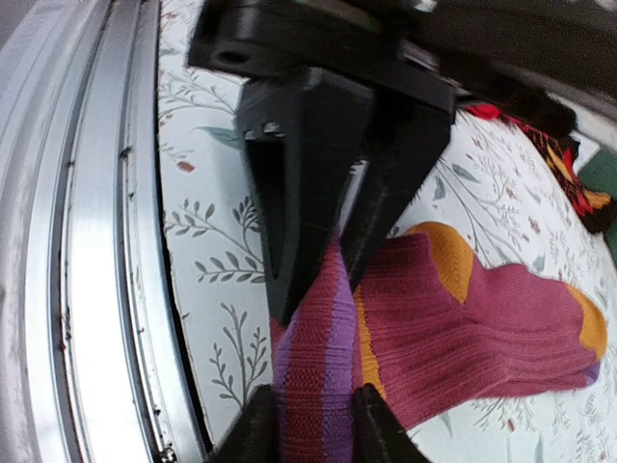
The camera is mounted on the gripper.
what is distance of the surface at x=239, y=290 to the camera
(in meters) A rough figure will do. 0.13 meters
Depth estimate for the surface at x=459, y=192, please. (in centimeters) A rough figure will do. 22 centimeters
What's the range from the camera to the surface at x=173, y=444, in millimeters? 88 millimeters
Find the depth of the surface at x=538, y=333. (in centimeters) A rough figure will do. 16 centimeters
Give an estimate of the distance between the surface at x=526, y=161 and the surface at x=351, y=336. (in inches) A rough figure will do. 13 inches
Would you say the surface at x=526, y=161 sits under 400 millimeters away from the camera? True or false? True
